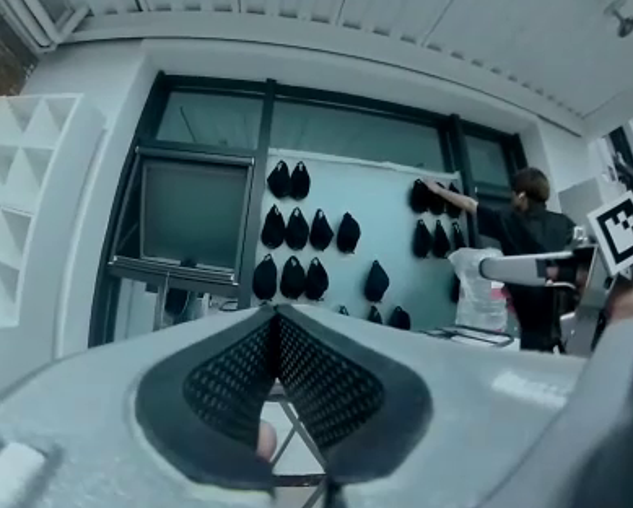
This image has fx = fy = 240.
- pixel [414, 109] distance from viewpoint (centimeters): 191.0
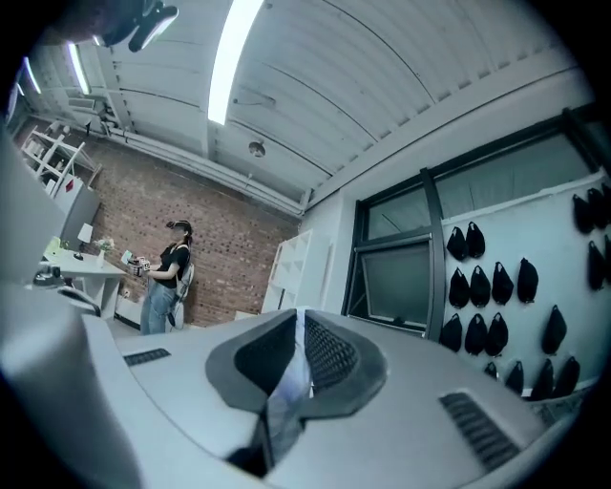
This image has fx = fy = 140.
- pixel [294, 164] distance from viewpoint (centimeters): 200.1
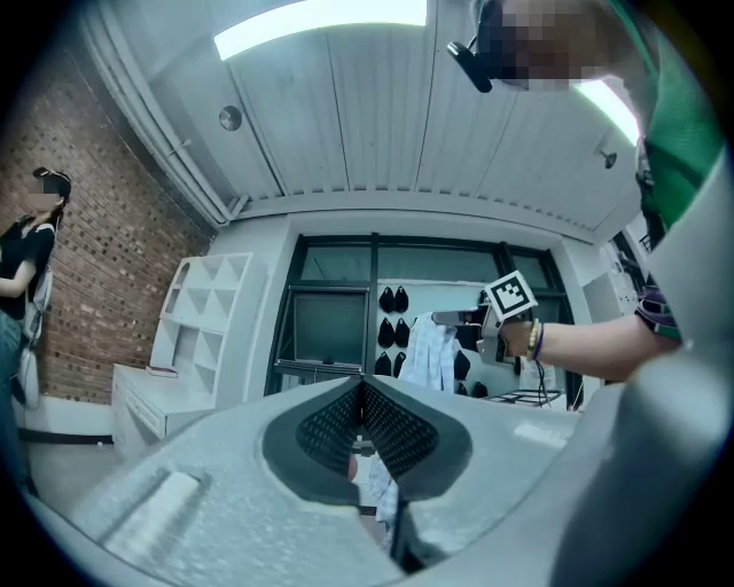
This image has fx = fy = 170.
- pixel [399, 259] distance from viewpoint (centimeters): 206.5
